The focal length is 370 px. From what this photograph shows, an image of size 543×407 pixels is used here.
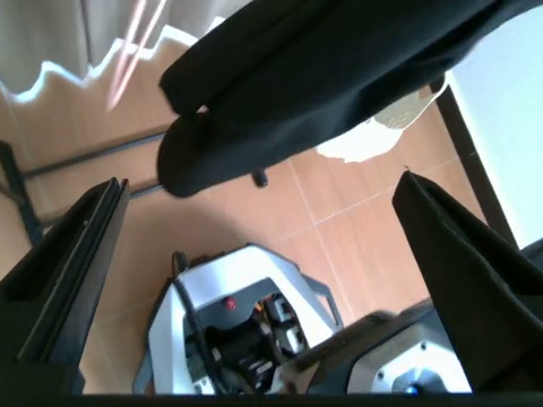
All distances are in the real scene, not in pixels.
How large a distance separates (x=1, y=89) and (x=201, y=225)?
2.484 ft

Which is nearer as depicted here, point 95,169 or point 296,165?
point 95,169

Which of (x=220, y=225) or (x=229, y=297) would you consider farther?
(x=220, y=225)

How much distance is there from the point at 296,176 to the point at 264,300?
0.553 m

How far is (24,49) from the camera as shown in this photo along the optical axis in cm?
96.2

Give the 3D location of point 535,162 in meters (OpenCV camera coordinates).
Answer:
(1.025, -0.162, 1.568)

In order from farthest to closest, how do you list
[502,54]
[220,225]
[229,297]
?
1. [502,54]
2. [220,225]
3. [229,297]

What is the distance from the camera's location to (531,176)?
1.606 meters

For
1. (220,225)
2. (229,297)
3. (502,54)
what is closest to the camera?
(229,297)

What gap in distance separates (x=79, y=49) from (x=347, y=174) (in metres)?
1.039

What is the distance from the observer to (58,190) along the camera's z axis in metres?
1.091

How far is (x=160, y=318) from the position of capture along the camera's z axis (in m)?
0.896

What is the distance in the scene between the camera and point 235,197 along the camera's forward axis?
131.9 cm

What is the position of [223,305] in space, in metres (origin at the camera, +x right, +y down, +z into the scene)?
(-0.131, 0.273, 0.989)

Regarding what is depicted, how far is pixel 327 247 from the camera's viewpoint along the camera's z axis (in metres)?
1.433

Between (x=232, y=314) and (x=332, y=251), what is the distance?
1.852 feet

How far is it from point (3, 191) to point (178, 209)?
0.519m

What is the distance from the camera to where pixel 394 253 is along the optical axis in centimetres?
154.9

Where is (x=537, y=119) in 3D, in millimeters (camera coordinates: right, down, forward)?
(994, -317, 1509)

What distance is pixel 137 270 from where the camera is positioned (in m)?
1.149

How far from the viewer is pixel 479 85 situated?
1634 millimetres

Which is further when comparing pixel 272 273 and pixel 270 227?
pixel 270 227

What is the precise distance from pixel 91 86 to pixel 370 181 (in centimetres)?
110.4
